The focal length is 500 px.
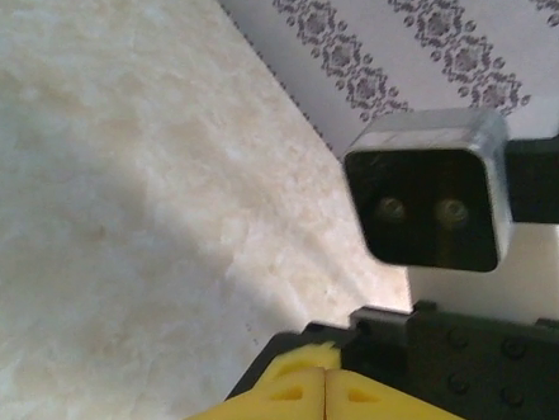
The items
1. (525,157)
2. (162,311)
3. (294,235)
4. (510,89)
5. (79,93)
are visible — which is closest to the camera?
(525,157)

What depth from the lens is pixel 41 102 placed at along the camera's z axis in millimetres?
421

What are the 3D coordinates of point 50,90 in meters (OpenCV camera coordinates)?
(-0.191, -0.100, 0.433)

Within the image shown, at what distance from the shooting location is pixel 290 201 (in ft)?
1.874

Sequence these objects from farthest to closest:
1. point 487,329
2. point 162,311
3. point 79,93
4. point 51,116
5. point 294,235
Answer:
1. point 294,235
2. point 79,93
3. point 51,116
4. point 162,311
5. point 487,329

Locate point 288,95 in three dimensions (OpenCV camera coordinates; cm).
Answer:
(1.5, -17.3, 76.3)

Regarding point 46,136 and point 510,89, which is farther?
point 510,89

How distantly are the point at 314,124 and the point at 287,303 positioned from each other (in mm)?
369

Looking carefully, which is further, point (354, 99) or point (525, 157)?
point (354, 99)

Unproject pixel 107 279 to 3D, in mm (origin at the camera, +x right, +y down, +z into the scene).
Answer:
(-124, 51, 372)

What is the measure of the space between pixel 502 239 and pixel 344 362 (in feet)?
0.199

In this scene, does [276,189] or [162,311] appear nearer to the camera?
[162,311]

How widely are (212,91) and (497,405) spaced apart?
508mm

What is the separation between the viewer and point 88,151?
0.424 meters

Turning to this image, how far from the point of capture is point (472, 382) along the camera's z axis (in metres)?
0.144

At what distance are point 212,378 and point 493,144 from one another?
0.318 m

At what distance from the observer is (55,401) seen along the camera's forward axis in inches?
12.05

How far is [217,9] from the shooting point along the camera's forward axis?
70.3 cm

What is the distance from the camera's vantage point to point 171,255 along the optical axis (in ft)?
1.378

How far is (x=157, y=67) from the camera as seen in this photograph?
54.5 cm

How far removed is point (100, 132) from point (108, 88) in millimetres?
59

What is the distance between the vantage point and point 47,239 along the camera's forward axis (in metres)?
0.359

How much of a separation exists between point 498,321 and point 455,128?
6.4cm
